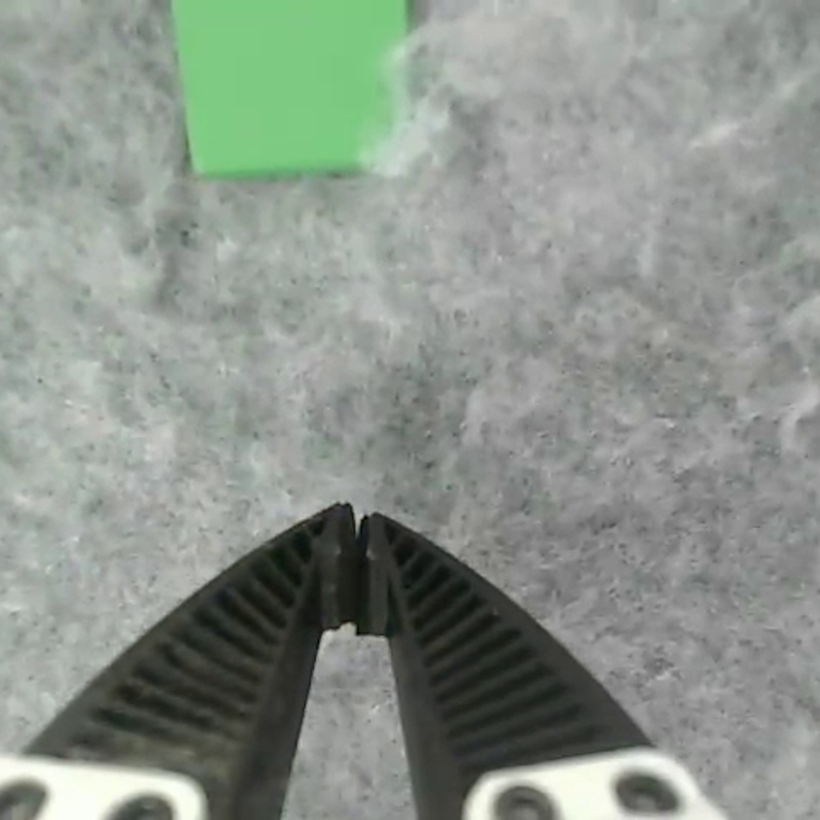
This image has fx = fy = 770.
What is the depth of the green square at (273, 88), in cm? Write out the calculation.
Actual size ≈ 3.2 cm
Opposite edges: (183, 88), (397, 88)
Size in pixels = 397 - 183 = 214 px
Depth = focal length × actual size / size in pixels = 770 × 3.2 / 214 = 11.5 cm
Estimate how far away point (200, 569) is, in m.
0.14
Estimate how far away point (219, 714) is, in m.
0.08
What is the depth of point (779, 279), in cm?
14.3
